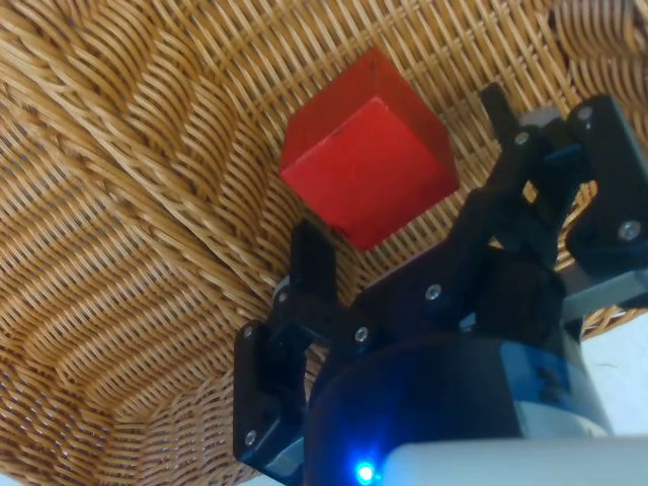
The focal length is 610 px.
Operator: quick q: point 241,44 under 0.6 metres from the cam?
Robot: yes
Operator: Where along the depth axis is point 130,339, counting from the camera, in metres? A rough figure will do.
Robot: 0.37 metres
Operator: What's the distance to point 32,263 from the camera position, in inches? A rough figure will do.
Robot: 13 inches
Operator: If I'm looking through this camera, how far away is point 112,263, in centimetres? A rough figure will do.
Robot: 33 centimetres
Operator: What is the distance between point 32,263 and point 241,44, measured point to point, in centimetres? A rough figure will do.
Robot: 17 centimetres
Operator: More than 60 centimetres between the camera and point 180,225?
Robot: no
